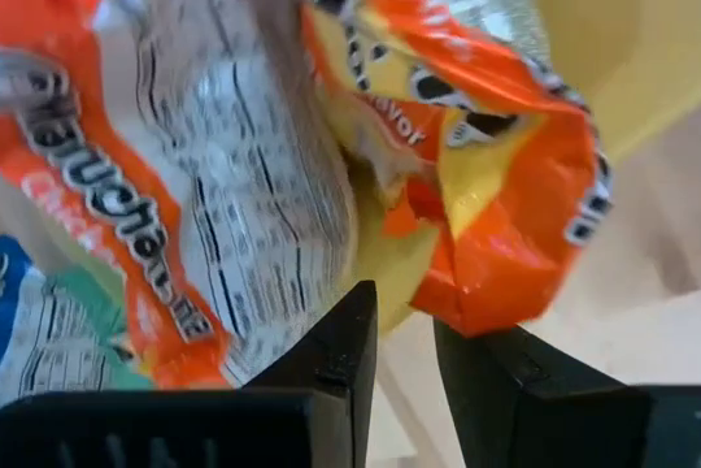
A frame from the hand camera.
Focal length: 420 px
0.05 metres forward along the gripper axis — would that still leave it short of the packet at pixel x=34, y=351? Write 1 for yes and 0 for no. 0
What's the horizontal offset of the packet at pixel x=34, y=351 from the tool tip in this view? Estimate: 0.126 metres to the left.
